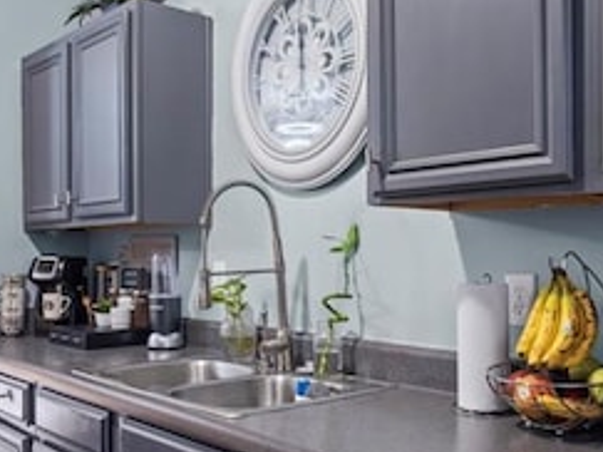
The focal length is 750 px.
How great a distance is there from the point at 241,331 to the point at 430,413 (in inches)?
33.1

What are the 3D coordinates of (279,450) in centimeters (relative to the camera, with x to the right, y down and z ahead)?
(-4, 41, 136)

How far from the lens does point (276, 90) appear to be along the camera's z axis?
7.77 ft

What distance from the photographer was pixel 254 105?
244cm

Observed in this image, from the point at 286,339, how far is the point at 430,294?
0.48 metres

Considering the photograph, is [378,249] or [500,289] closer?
[500,289]

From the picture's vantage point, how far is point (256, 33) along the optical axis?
2432 mm

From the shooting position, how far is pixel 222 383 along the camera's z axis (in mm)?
2084

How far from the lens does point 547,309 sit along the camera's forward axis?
4.72 feet

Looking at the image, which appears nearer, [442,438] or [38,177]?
[442,438]

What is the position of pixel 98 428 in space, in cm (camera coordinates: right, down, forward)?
(-51, 51, 190)

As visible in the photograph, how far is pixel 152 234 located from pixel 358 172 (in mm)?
1149

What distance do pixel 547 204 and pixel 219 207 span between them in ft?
4.27

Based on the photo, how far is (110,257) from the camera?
325 cm

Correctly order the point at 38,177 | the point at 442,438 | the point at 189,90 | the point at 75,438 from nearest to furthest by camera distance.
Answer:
1. the point at 442,438
2. the point at 75,438
3. the point at 189,90
4. the point at 38,177

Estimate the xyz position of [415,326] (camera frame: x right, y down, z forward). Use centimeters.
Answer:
(30, 26, 194)

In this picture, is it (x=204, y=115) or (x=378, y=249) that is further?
(x=204, y=115)

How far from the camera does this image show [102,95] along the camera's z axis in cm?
267

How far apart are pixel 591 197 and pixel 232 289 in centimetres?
129

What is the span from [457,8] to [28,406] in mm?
1700

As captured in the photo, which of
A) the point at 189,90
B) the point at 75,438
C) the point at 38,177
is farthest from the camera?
the point at 38,177

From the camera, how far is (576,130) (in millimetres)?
1281

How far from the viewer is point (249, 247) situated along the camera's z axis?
2497 mm
